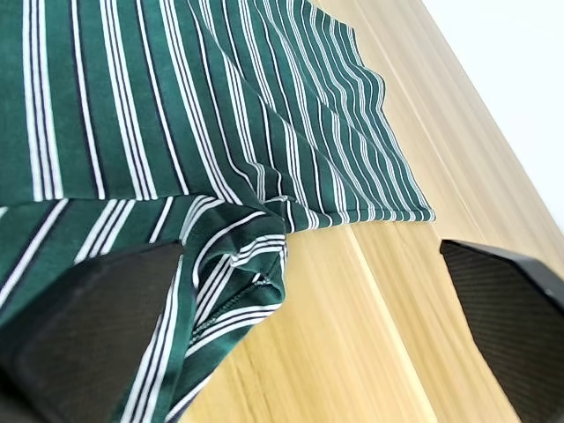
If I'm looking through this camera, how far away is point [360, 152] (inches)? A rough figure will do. 12 inches
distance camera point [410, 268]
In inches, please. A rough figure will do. 11 inches
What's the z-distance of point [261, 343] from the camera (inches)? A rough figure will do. 6 inches
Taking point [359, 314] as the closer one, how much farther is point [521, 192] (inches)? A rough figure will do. 13 inches
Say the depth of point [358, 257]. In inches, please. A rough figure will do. 9 inches
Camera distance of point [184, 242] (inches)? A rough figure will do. 6 inches
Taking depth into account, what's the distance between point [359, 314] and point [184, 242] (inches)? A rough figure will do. 6 inches
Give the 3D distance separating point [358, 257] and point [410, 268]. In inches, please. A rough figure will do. 3 inches
